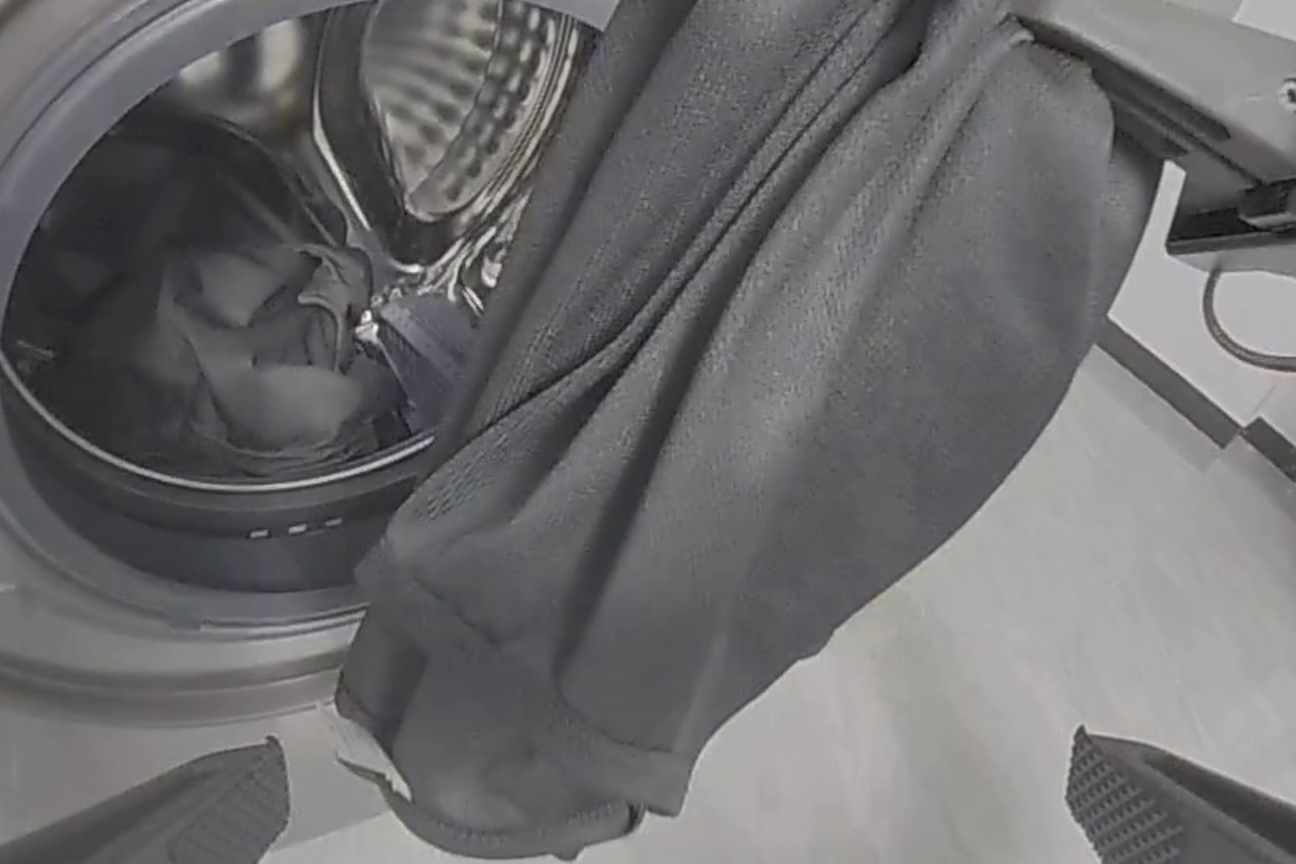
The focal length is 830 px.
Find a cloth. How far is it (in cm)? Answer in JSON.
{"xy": [826, 245], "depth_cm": 15.6}
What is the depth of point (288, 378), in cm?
44.3
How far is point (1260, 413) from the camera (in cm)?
225.7
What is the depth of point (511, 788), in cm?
19.2
